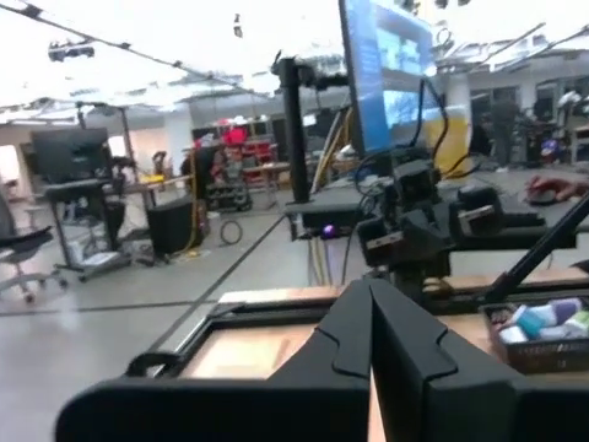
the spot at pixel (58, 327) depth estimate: 3.26 m.
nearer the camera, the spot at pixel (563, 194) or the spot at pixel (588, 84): The spot at pixel (563, 194).
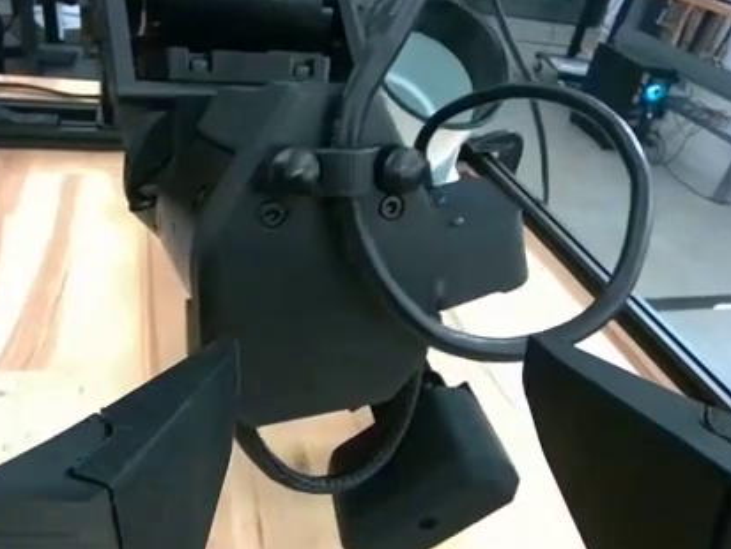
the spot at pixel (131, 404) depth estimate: 0.08 m.
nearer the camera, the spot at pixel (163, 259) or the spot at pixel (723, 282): The spot at pixel (163, 259).
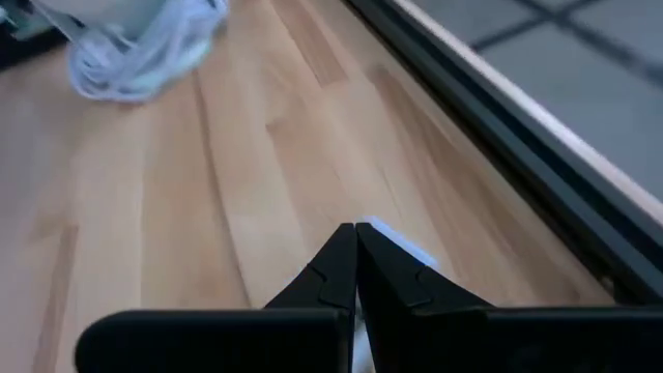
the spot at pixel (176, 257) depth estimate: 0.18 m.
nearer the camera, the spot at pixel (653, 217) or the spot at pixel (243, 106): The spot at pixel (653, 217).
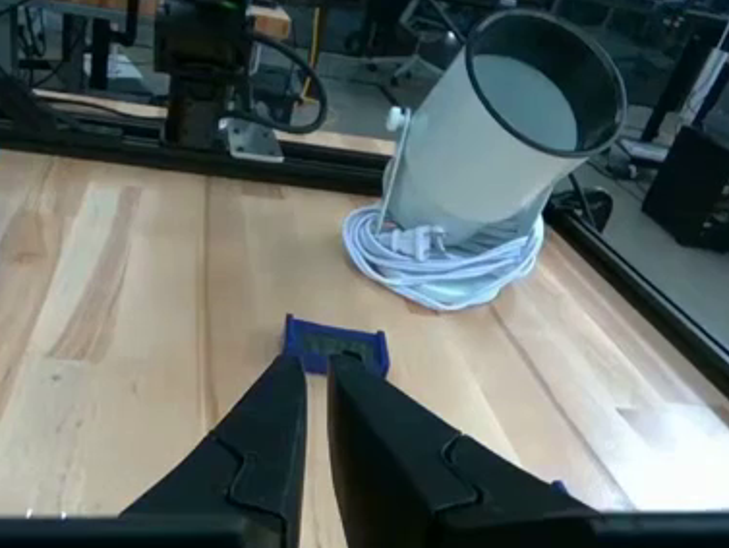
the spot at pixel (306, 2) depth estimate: 0.35 m.
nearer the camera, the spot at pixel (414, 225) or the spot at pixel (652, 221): The spot at pixel (414, 225).
